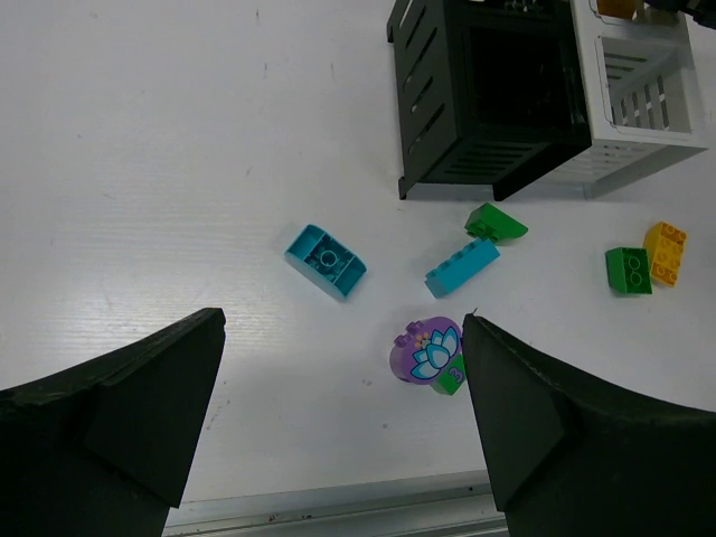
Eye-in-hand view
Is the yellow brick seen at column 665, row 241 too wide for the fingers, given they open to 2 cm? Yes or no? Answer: Yes
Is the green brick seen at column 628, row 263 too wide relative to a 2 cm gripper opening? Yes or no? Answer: Yes
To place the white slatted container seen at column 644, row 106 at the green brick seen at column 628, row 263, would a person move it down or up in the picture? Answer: down
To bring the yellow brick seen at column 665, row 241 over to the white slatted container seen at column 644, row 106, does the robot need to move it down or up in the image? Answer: up
